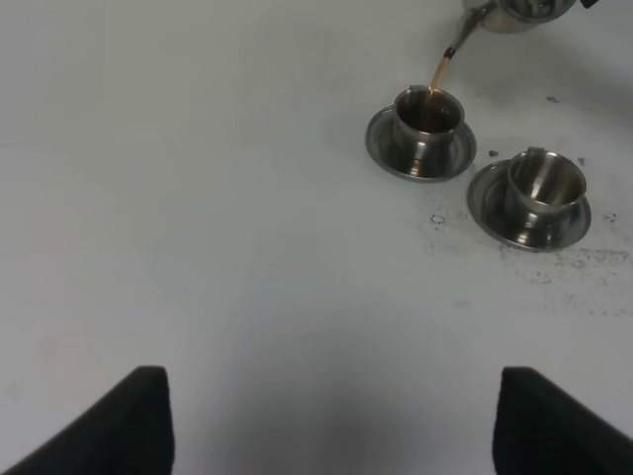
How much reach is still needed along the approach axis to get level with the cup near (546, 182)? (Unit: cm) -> 34.4 cm
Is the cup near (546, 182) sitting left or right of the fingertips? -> right
